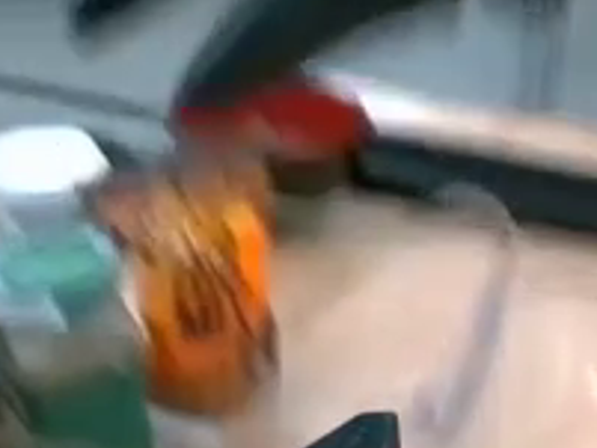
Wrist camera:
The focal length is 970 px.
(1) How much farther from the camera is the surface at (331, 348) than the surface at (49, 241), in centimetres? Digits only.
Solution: 12.9
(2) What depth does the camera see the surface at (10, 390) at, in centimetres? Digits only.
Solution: 35.2
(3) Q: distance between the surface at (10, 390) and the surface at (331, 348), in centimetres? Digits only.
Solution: 17.9
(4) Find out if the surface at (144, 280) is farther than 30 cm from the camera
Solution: Yes
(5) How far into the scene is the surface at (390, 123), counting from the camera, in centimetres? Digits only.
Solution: 72.6
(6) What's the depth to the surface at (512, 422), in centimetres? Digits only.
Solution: 43.5
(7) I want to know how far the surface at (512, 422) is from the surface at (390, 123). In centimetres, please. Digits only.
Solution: 33.7
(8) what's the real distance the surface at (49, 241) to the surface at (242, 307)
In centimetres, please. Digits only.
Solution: 9.4
